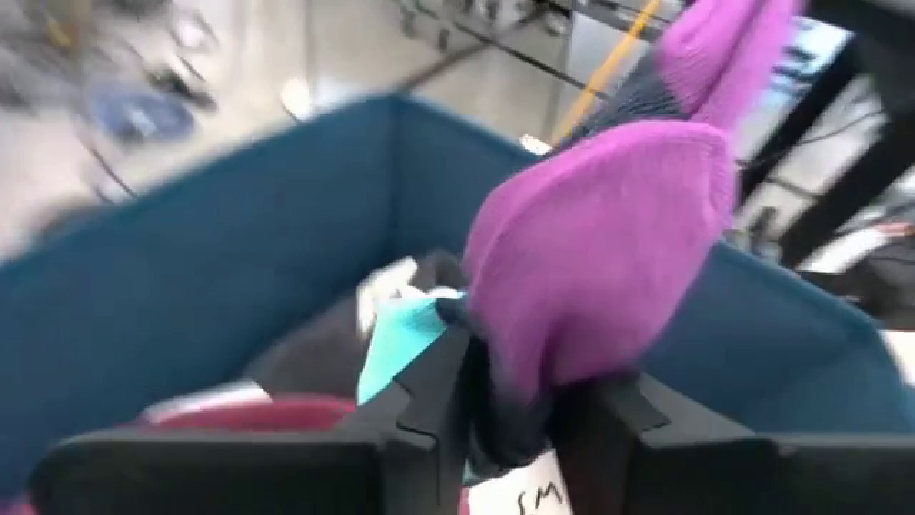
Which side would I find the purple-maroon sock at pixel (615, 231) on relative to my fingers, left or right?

Easy: right.

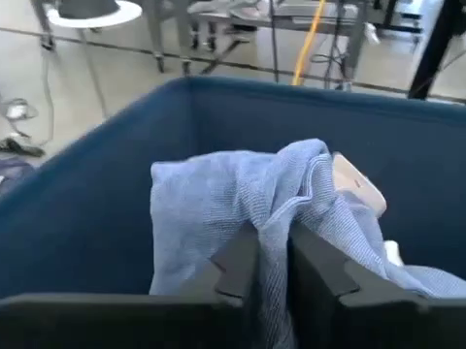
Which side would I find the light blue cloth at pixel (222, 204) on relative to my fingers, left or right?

Easy: left.

